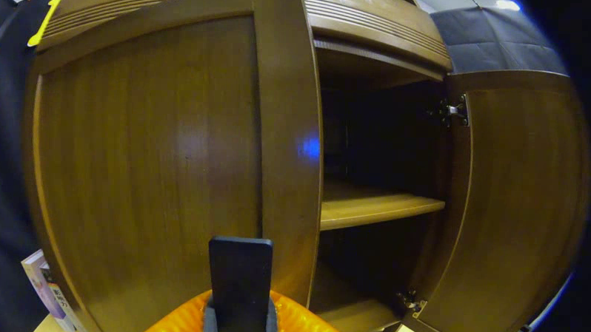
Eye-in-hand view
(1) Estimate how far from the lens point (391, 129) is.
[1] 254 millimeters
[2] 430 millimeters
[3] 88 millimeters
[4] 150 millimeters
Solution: [2] 430 millimeters
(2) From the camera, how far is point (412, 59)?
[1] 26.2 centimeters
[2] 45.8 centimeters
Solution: [1] 26.2 centimeters
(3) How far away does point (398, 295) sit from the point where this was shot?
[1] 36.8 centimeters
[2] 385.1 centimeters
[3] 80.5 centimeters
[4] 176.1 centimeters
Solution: [1] 36.8 centimeters
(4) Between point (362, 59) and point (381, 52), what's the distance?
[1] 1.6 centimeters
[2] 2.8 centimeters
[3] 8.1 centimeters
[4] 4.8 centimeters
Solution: [2] 2.8 centimeters
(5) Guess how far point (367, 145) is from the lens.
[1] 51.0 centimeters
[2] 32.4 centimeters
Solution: [1] 51.0 centimeters
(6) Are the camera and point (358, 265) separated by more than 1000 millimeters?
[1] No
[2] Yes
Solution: [1] No
